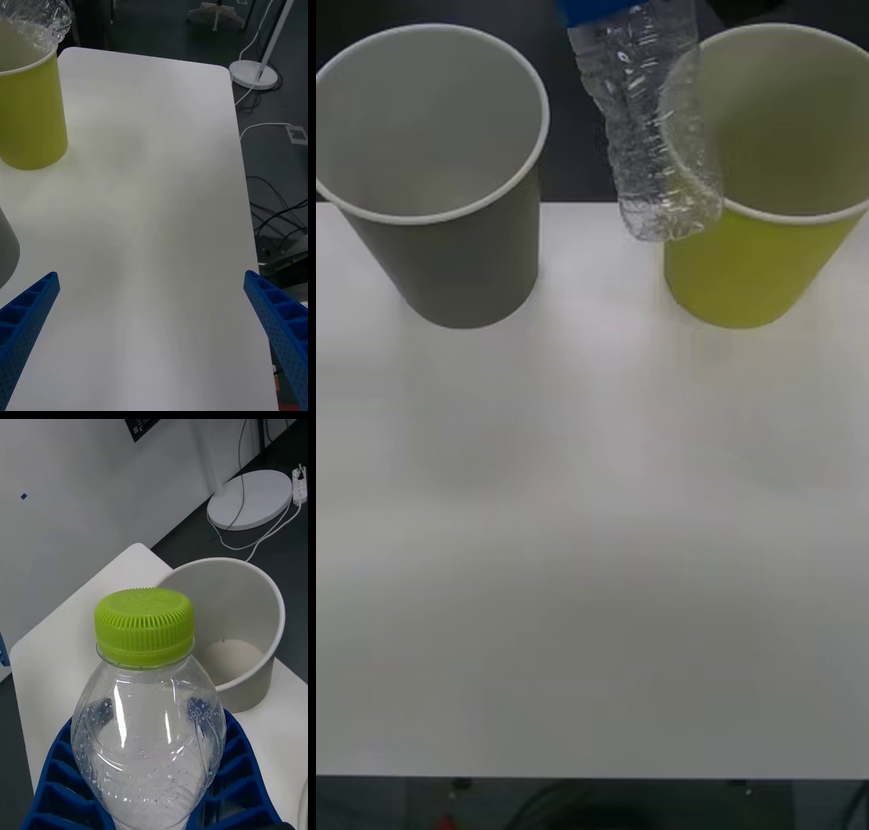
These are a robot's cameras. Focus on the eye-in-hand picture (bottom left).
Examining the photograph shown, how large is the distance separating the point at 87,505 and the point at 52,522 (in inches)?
9.24

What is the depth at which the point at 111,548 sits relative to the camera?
1776mm

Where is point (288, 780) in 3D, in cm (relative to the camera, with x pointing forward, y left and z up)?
(39.2, -21.5, -24.1)

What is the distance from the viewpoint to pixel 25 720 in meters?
0.682

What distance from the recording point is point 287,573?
136.5cm

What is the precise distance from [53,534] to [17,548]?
22.5cm

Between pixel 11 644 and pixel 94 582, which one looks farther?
pixel 11 644

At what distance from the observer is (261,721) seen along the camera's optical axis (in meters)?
0.447

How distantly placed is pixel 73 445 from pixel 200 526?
3.209 feet

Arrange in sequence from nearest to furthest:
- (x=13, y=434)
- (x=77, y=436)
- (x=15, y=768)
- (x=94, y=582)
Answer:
1. (x=94, y=582)
2. (x=13, y=434)
3. (x=77, y=436)
4. (x=15, y=768)

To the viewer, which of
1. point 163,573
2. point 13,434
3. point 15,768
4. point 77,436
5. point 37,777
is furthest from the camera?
point 15,768

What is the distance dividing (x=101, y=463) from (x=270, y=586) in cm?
148.2

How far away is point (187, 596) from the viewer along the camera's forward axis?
436 millimetres

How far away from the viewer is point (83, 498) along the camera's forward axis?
58.47 inches

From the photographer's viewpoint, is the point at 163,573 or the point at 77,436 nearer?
the point at 163,573

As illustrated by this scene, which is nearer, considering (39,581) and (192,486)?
(39,581)

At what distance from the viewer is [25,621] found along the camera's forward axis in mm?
1738

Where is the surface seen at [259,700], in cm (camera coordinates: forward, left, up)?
(44.5, -19.2, -13.1)

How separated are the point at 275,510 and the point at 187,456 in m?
0.690

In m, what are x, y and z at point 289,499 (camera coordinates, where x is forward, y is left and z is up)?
(1.588, -0.881, 0.814)

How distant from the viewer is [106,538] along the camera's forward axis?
1709 mm

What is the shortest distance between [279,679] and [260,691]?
0.363 ft

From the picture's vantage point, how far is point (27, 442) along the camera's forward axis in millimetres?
1207
